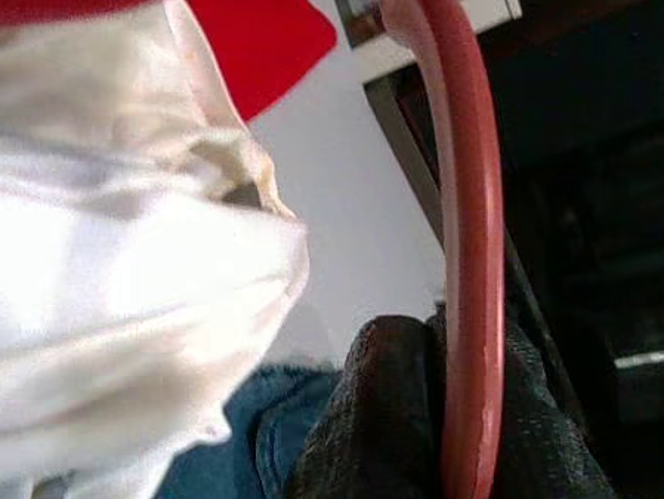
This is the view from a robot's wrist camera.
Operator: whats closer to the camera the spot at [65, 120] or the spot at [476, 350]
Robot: the spot at [476, 350]
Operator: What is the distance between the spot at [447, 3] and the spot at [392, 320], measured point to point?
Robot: 41 mm
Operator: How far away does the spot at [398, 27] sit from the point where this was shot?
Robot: 76 mm
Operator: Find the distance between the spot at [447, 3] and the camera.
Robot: 68 mm
